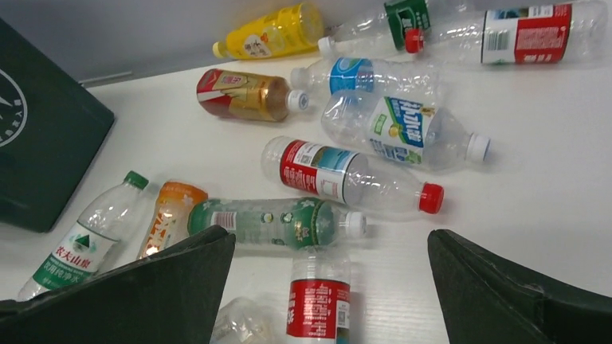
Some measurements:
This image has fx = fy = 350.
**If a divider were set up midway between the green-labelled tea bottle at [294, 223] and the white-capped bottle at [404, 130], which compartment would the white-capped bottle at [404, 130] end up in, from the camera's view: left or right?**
right

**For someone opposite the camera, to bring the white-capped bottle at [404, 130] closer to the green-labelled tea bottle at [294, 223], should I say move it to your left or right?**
right

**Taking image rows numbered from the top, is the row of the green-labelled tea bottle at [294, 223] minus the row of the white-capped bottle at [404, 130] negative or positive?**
positive

